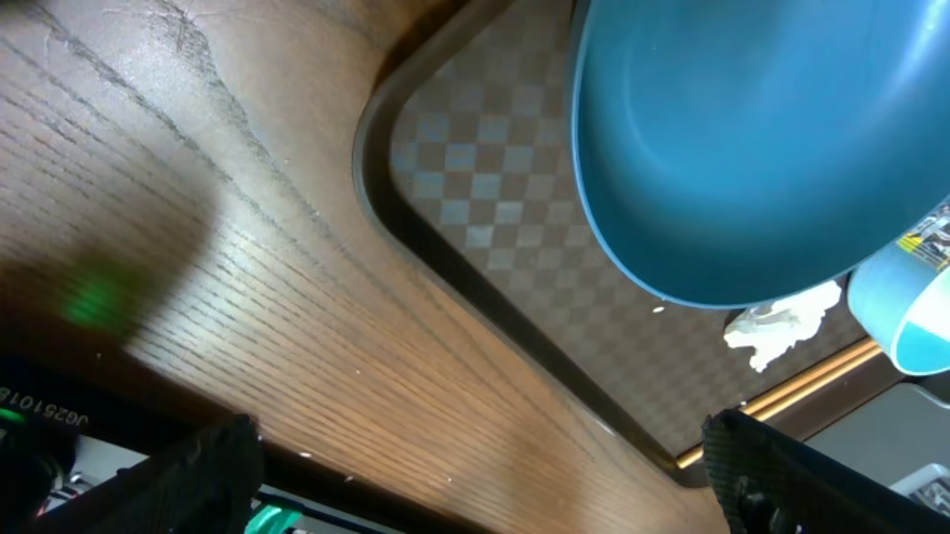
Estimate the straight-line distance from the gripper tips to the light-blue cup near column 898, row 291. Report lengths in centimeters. 27.2
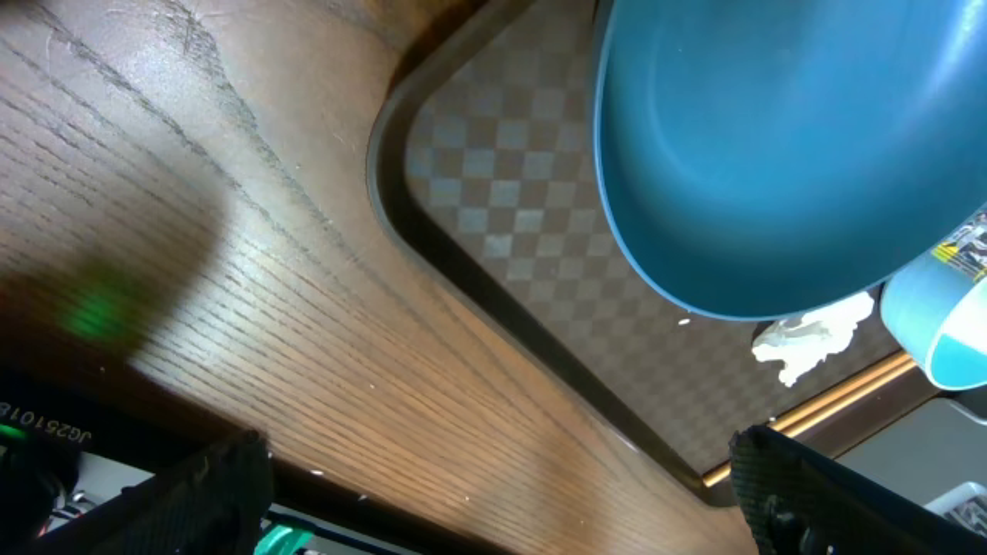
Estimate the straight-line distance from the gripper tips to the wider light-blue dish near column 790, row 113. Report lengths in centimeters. 20.7
